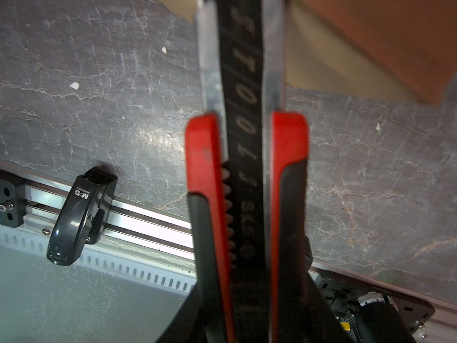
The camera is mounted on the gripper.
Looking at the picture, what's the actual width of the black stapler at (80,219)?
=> 2.1 in
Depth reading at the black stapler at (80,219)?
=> 8.2 in
